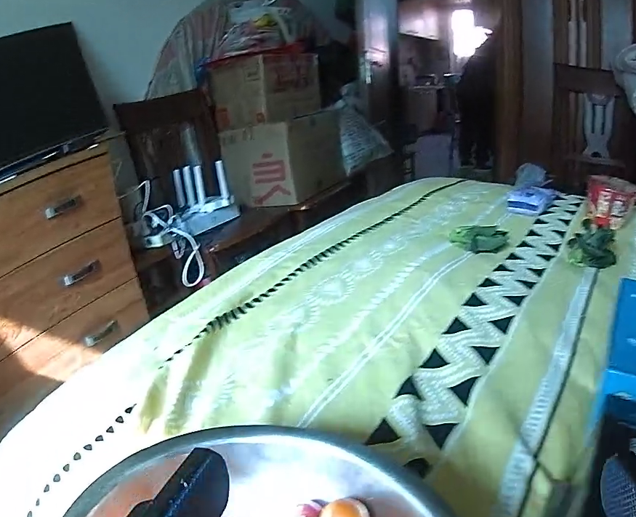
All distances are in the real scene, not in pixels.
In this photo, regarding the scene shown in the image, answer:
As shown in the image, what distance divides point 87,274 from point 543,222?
3.847ft

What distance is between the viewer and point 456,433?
0.401 meters

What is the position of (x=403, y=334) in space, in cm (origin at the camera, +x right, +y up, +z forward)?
(11.3, -10.0, 57.8)

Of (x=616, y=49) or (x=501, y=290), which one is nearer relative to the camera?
(x=501, y=290)

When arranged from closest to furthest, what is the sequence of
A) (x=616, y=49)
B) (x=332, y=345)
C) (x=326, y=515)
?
1. (x=326, y=515)
2. (x=332, y=345)
3. (x=616, y=49)

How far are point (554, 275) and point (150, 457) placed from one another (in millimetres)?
680

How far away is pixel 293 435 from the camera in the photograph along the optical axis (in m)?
0.338

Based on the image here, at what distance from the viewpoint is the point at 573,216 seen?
0.945m

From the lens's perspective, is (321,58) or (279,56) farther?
(321,58)

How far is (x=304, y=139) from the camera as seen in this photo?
1.748 metres

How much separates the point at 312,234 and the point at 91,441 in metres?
0.641

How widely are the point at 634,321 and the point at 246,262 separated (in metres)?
0.682

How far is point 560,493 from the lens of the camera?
291 millimetres

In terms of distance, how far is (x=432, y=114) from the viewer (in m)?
3.257

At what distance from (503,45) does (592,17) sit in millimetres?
455

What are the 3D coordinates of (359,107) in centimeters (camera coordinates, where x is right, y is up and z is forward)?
(18.6, 79.4, 224.6)

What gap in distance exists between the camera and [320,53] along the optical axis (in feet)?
6.515

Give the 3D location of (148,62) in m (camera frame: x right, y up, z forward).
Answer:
(-0.711, 0.791, 1.594)

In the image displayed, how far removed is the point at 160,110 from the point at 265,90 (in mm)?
420

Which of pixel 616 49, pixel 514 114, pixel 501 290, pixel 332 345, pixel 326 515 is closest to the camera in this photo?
pixel 326 515

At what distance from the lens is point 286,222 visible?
66.88 inches

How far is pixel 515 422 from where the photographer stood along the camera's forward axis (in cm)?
39.2

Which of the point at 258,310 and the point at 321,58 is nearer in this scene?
the point at 258,310
